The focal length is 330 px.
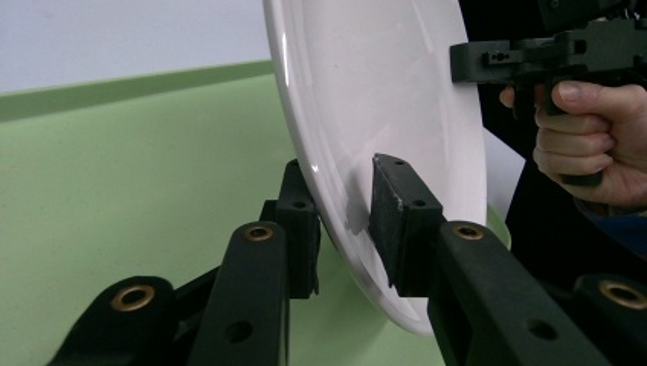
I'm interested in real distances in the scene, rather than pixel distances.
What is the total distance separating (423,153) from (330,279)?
89 millimetres

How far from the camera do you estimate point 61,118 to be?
0.176 meters

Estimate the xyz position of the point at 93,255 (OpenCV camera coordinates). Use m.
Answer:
(-0.099, 0.031, 0.142)

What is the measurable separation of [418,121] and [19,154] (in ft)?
0.649

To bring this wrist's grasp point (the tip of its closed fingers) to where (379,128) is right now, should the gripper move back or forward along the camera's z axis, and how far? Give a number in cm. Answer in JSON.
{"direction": "forward", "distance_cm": 3.4}

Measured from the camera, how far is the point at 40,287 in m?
0.126

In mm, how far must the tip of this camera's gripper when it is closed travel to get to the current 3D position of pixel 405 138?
69

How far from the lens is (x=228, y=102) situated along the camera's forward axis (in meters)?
0.250

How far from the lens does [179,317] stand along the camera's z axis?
62mm

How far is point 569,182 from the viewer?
0.246 m

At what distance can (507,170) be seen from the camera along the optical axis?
0.442 m

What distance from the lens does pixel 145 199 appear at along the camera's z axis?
6.67 inches

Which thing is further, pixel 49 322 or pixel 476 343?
pixel 49 322

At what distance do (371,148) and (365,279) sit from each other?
2.28 inches

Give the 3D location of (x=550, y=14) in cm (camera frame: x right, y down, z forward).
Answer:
(16.7, -12.5, 24.2)

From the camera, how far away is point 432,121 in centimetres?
19.5

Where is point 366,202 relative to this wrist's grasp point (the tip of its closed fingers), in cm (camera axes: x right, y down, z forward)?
(0.6, 0.5, 0.9)

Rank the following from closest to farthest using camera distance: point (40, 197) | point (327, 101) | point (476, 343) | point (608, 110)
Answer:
point (476, 343)
point (327, 101)
point (40, 197)
point (608, 110)

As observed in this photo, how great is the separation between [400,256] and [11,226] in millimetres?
156

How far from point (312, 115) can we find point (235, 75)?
0.693 ft

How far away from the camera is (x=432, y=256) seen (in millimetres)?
82

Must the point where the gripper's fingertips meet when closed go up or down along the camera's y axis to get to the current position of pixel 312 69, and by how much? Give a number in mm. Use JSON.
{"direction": "up", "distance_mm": 38}

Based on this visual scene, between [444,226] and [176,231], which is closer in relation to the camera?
[444,226]

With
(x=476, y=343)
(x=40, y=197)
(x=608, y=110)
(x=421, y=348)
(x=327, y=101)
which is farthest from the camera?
(x=608, y=110)

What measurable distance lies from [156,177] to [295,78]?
13.2 centimetres

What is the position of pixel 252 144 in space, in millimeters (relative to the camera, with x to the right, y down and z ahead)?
(-50, -28, 233)

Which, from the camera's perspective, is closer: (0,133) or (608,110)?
(0,133)
